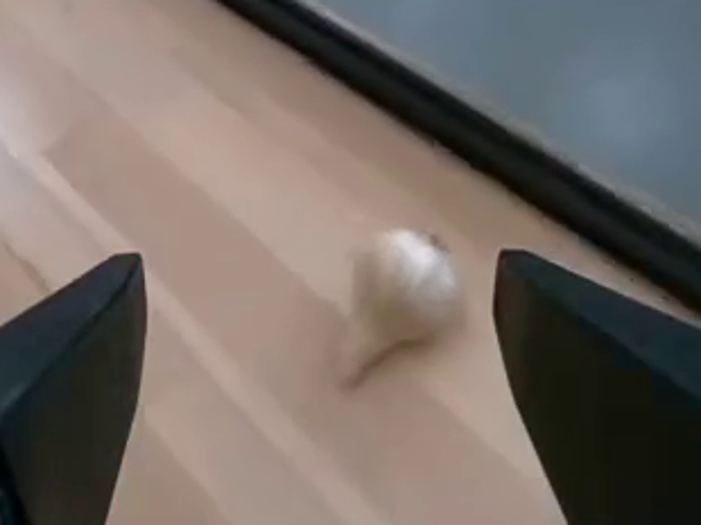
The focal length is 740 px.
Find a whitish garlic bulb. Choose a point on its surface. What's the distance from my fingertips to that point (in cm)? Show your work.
Where the fingertips would meet: at (324, 291), depth: about 10.9 cm
Whitish garlic bulb: at (405, 308), depth: about 30.2 cm
Forward = object depth - fingertip depth = 30.2 - 10.9 = 19.3 cm
Right of the fingertips: about 5.2 cm
Down from the fingertips: about 4.0 cm
Total distance = sqrt(forward^2 + right^2 + down^2) = sqrt(19.3^2 + 5.2^2 + 4.0^2) = 20.4 cm
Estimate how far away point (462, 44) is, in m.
1.533
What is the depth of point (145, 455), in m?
0.314
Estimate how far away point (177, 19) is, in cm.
47.5
